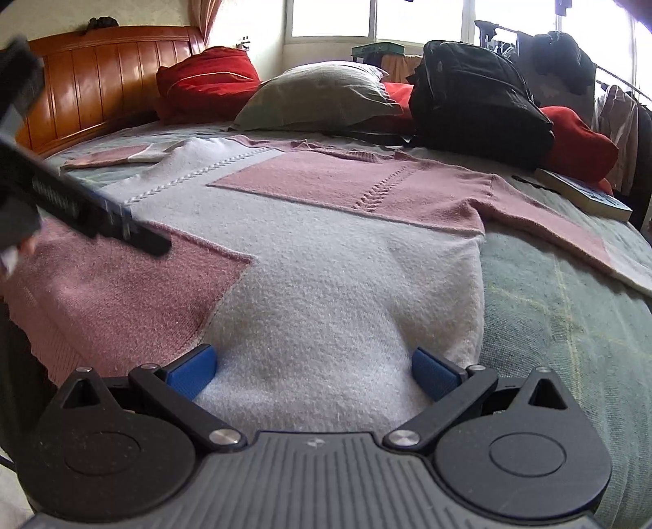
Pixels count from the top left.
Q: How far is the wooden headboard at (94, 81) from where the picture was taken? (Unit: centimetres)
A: 83.6 cm
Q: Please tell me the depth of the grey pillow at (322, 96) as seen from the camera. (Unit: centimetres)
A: 67.2 cm
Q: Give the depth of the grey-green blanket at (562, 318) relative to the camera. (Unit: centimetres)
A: 16.1 cm
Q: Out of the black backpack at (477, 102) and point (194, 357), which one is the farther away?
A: the black backpack at (477, 102)
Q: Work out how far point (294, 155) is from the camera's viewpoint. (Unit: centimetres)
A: 41.7 cm
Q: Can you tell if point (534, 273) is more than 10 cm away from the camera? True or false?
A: true
